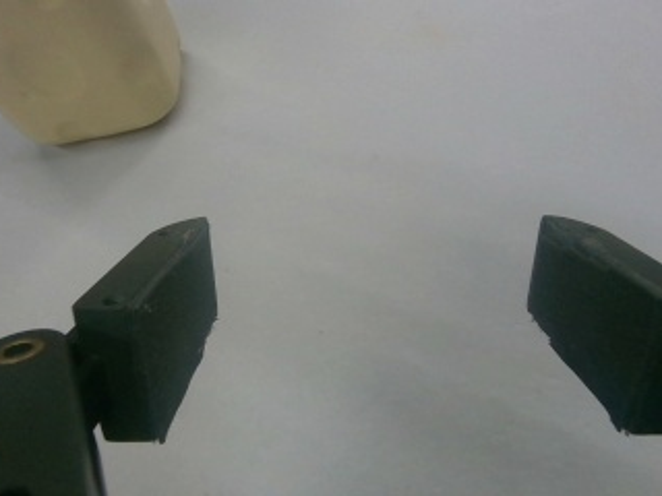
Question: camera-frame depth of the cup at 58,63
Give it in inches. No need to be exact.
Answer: 7 in

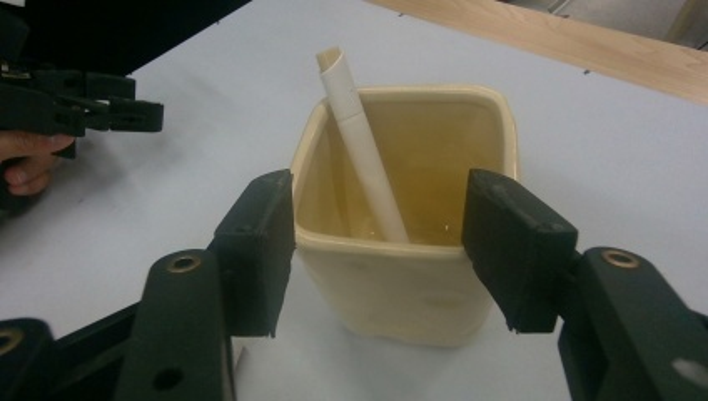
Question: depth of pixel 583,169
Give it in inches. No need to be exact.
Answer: 10 in

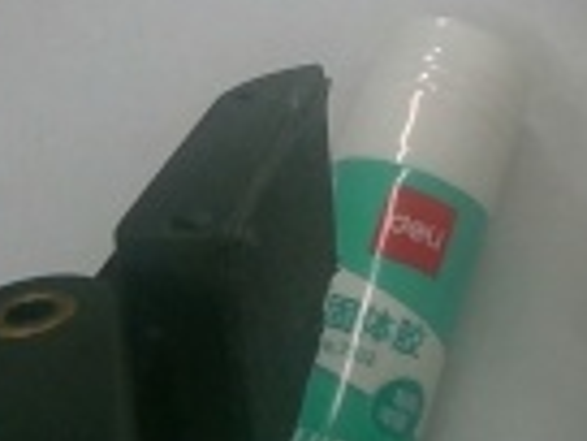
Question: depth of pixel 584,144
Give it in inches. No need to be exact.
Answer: 6 in

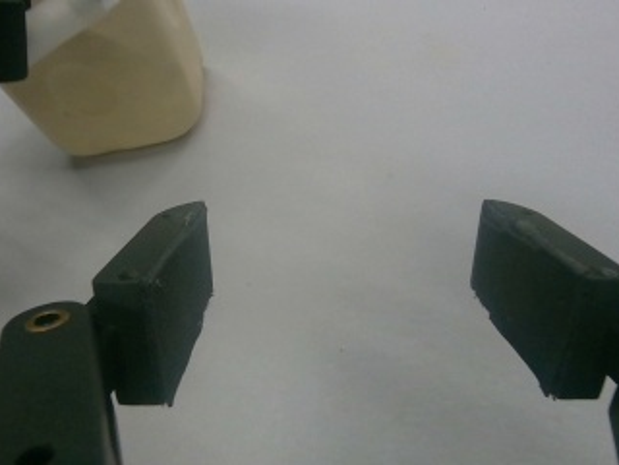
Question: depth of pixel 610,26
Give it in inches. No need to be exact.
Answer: 9 in

